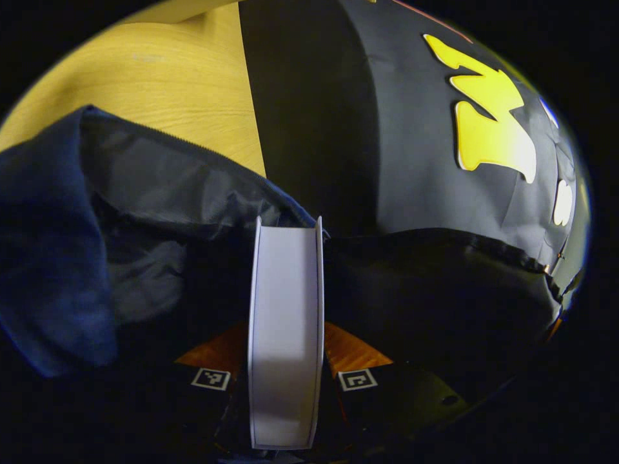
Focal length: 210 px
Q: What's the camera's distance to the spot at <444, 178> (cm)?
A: 30.3 centimetres
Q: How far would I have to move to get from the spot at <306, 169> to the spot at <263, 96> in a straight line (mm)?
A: 150 millimetres
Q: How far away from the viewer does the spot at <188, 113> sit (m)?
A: 0.130 metres
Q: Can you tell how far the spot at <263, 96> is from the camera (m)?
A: 0.233 metres
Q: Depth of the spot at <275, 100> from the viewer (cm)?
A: 23.6 centimetres
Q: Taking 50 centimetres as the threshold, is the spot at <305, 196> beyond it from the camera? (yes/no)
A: no
